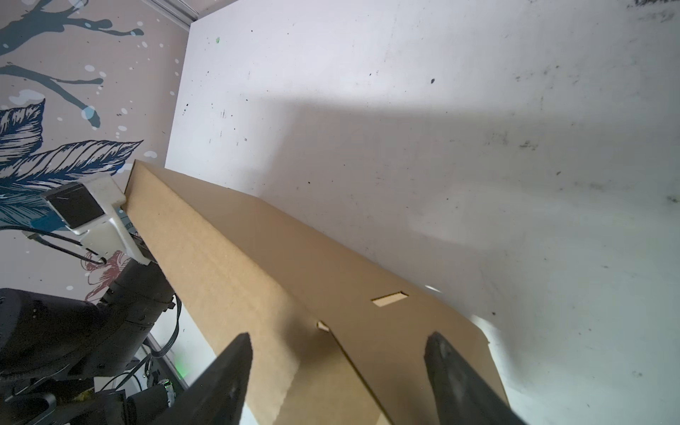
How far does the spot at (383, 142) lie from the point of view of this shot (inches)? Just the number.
10.6
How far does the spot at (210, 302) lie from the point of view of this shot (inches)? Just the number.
5.3
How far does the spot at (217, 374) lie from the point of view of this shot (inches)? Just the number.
2.8
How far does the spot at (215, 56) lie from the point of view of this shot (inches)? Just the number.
20.0
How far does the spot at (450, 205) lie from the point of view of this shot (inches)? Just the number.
8.9
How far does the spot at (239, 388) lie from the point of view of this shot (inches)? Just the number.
3.3
